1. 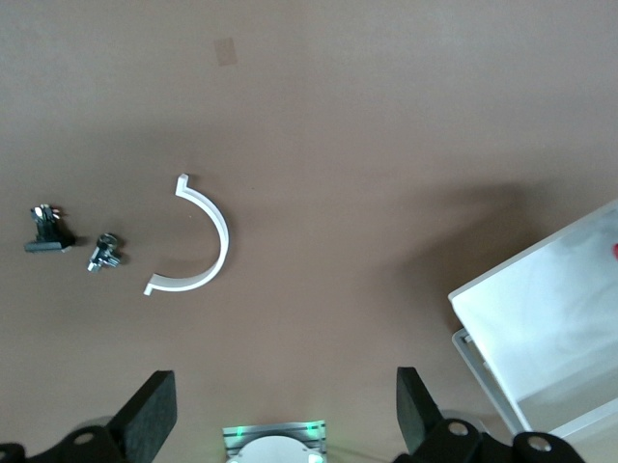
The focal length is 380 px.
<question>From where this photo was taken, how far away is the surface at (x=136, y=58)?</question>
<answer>0.451 m</answer>
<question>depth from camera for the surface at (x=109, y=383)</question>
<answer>0.638 m</answer>
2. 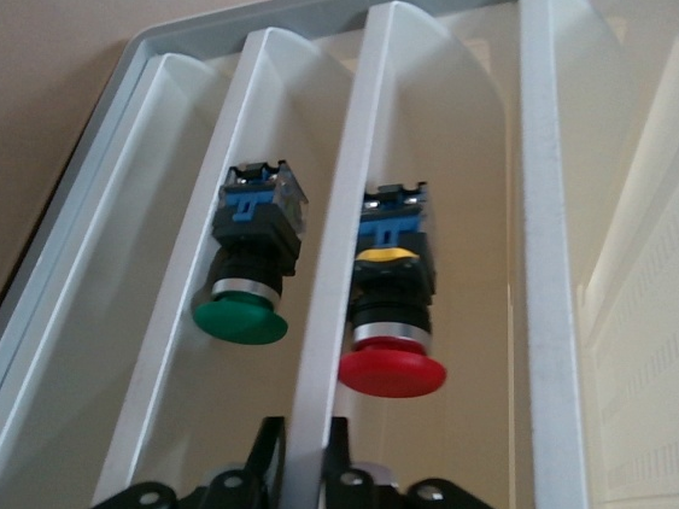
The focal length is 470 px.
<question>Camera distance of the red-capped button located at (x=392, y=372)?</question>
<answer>0.151 m</answer>
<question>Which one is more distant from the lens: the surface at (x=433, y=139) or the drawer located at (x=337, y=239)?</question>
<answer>the surface at (x=433, y=139)</answer>
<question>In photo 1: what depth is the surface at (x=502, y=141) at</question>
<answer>0.519 m</answer>
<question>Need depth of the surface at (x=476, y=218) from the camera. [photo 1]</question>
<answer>0.562 m</answer>
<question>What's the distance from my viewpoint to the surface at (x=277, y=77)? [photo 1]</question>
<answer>0.470 m</answer>
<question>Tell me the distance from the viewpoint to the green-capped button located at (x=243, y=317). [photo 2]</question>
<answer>0.177 m</answer>
